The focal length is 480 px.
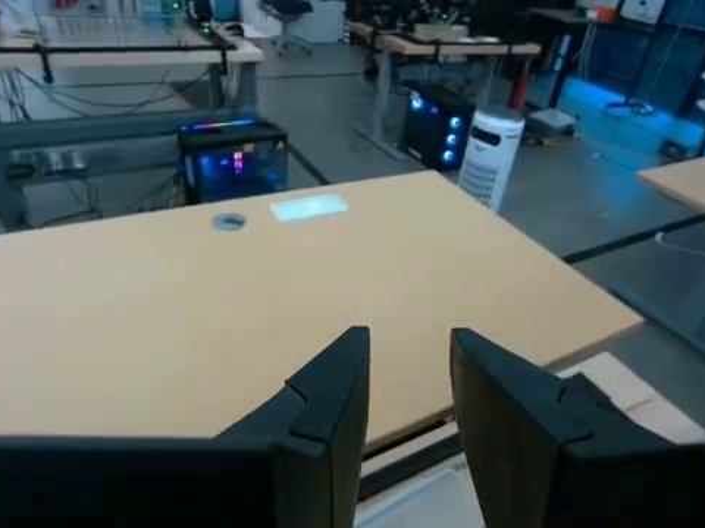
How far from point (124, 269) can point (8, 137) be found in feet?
5.746

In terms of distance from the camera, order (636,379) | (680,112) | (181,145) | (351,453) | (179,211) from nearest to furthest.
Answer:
(351,453) < (636,379) < (179,211) < (181,145) < (680,112)

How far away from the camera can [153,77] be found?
3.443 meters

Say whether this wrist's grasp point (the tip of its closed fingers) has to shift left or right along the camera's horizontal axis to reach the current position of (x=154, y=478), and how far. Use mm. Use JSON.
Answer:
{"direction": "left", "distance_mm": 28}

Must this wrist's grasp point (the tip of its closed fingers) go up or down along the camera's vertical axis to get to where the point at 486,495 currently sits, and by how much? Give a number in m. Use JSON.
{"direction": "down", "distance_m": 0.020}

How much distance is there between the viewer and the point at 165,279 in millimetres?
896

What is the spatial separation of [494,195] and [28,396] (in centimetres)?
151.9

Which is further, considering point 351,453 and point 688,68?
point 688,68

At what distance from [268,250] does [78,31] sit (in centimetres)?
199.9

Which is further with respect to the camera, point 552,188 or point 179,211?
point 552,188

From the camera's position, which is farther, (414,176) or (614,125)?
(614,125)

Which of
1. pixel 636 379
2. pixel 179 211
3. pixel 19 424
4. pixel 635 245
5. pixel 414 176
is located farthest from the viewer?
pixel 635 245

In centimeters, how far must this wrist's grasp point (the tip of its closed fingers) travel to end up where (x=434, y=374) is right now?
67.8

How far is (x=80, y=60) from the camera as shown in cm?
209.0

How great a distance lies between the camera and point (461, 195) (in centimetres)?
132.6

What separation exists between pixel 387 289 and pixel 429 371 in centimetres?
21.8

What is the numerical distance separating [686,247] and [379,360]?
2.851 m

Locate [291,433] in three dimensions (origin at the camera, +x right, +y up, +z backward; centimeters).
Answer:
(-0.8, -2.2, -6.0)

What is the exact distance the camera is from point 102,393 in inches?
26.39

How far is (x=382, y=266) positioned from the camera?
1000 millimetres

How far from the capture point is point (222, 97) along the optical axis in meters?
2.744

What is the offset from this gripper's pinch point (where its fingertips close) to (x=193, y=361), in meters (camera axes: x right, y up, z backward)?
(-0.259, -0.130, -0.628)

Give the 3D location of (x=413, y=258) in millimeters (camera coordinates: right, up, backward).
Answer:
(133, 11, -1033)

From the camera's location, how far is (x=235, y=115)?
2.514 metres

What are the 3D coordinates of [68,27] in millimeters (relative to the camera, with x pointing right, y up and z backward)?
(-1373, 1146, -2322)

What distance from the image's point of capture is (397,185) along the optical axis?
1.340 meters

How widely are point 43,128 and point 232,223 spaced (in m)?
1.695
